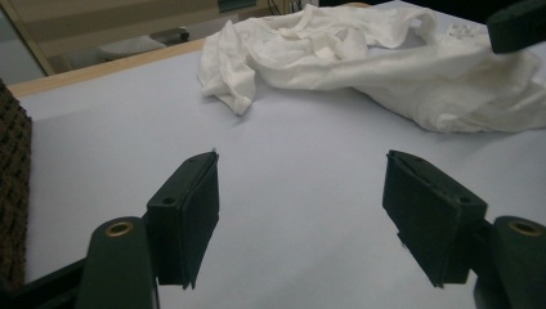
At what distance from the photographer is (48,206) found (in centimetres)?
20.0

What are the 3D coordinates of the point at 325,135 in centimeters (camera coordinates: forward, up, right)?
(24.3, 1.6, 4.5)

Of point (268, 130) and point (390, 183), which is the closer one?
point (390, 183)

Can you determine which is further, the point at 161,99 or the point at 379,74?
the point at 161,99

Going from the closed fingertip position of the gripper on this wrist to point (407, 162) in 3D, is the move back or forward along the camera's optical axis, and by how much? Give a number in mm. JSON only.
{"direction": "back", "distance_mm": 22}

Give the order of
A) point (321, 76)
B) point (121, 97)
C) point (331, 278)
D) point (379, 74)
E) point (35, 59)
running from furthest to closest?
point (35, 59) > point (121, 97) > point (321, 76) > point (379, 74) > point (331, 278)

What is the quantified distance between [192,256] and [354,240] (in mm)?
122

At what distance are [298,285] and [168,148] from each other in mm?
156

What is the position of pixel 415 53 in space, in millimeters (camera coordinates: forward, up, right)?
(225, 82, 115)

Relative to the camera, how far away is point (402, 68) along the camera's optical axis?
230mm

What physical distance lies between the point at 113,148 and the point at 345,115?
211 mm

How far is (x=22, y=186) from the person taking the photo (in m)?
0.20

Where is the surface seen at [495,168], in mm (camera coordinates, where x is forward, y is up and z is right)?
(206, -10, 164)

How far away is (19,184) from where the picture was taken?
19.7cm

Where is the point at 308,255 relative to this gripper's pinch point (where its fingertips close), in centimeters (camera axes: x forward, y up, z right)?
(5.2, -5.3, 1.1)

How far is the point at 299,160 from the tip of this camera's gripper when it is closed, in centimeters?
11.0

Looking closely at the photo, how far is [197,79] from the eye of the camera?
32.8cm

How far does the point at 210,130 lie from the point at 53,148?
13.9 cm

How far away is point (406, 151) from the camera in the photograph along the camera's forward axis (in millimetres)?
222

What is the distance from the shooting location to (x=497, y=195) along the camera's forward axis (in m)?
0.19

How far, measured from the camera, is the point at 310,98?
0.950ft

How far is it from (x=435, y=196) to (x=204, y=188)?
2.56 inches

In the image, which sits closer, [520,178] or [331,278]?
[331,278]

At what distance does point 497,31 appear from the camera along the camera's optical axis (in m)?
0.17

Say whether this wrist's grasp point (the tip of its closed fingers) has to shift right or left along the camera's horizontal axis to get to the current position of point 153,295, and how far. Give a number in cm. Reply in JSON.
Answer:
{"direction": "left", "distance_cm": 3.0}

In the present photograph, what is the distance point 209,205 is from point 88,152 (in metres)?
0.21

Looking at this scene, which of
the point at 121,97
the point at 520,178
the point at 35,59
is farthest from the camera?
the point at 35,59
